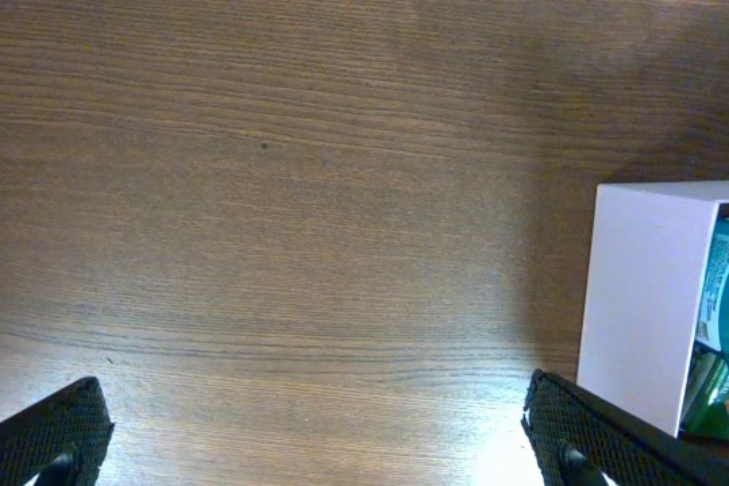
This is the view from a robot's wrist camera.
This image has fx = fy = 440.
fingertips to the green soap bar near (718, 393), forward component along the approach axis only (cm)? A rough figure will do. 15 cm or so.
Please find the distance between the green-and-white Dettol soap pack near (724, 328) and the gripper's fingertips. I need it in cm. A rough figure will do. Distance is 23 cm.
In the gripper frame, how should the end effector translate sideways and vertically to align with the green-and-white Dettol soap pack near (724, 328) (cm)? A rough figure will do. Go 20 cm right and 6 cm down.
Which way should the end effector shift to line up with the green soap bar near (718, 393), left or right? It's right for the green soap bar near (718, 393).
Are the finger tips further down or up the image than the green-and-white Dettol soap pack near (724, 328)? The finger tips are further down in the image.
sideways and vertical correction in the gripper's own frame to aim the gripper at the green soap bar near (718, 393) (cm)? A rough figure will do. It's 27 cm right and 15 cm down in the gripper's frame.
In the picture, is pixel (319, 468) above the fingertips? No.
